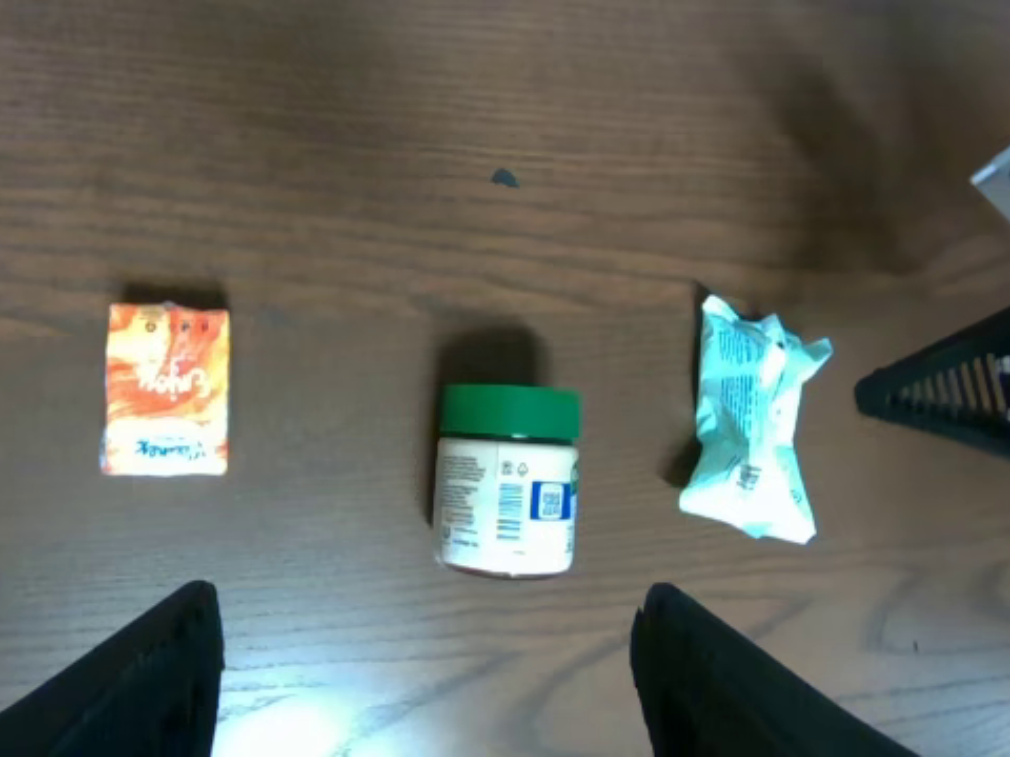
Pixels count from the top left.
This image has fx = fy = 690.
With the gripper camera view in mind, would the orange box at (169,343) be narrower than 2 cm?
no

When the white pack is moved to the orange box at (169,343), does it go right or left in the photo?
left

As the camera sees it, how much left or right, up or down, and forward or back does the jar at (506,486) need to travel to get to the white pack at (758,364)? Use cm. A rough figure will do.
15 cm to the right / 5 cm up / 8 cm forward

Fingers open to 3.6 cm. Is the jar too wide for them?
yes

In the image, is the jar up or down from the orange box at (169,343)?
down

